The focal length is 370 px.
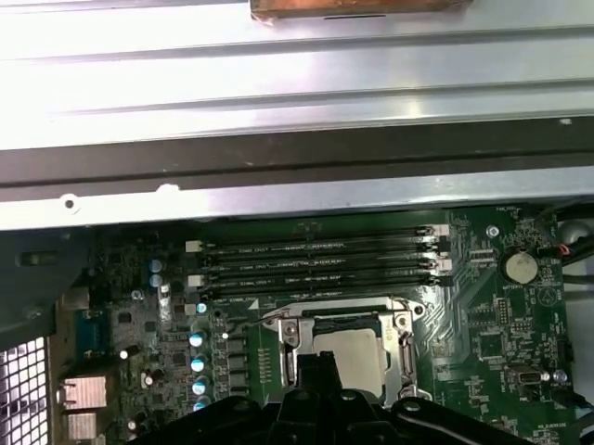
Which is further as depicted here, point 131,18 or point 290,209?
point 131,18

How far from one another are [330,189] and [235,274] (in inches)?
6.16

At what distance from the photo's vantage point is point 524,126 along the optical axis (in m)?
0.085

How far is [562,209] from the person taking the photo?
9.87 inches

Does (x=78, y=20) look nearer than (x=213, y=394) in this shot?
No

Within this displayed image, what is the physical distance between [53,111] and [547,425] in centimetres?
39.2

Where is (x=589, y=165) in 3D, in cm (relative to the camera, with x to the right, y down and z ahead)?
(6.9, -1.4, 8.5)

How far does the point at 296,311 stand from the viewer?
229 millimetres

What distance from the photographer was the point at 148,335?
9.01 inches

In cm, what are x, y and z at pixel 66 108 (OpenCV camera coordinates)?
(-16.2, -8.3, 25.9)

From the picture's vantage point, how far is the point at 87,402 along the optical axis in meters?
0.198

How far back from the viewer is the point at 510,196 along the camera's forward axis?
85 millimetres

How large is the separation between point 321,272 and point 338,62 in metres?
0.150

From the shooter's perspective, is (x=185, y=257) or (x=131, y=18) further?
(x=131, y=18)

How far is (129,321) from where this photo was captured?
0.748ft

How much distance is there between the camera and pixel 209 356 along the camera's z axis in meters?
0.228

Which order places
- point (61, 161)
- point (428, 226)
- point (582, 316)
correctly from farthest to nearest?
point (582, 316), point (428, 226), point (61, 161)

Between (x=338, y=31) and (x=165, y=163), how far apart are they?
22.6cm

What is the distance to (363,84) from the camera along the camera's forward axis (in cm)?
26.3

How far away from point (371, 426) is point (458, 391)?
167 mm

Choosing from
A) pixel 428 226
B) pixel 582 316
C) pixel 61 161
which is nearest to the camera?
pixel 61 161

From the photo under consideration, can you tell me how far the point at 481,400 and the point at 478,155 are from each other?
8.15 inches

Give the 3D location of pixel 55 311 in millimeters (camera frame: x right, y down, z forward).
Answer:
(-131, 47, 199)
